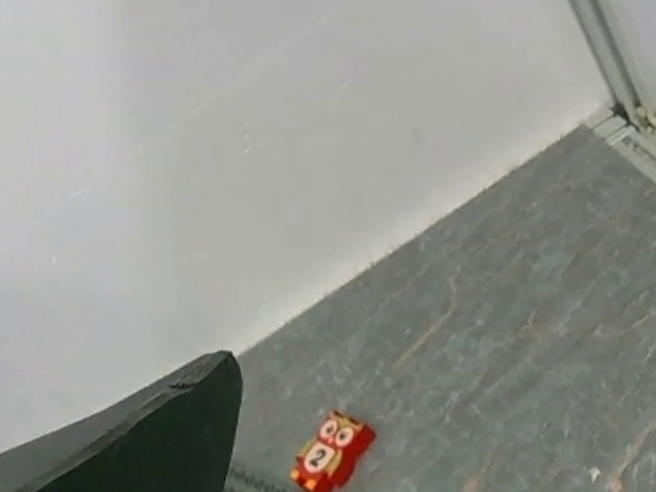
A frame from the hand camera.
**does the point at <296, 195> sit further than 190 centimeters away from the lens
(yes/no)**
no

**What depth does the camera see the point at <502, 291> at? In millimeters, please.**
671 millimeters

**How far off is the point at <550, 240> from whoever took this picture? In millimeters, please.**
680 millimeters

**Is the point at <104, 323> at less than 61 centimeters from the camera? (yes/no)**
no

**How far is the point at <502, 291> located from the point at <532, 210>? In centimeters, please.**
10.4 centimeters

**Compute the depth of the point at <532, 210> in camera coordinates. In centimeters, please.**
72.8 centimeters

